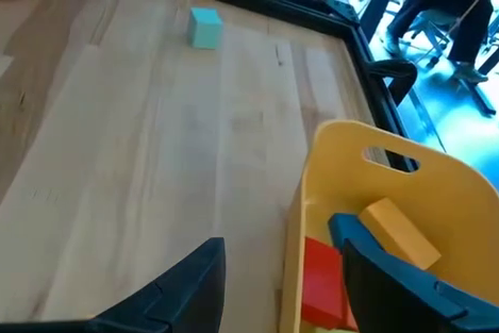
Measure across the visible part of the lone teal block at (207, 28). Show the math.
Actual size ≈ 3.4 cm
Opposite edges: (189, 28), (221, 28)
Apparent size = 221 − 189 = 32 px
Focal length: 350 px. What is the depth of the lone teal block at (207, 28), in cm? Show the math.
Depth = focal length × actual size ÷ apparent size = 350 × 3.4 ÷ 32 = 37.2 cm
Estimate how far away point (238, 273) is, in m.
0.235
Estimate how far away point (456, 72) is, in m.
2.817
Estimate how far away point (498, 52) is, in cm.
280.0
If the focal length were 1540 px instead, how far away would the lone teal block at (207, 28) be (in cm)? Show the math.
Depth = focal length × actual size ÷ apparent size = 1540 × 3.4 ÷ 32 = 163.6 cm
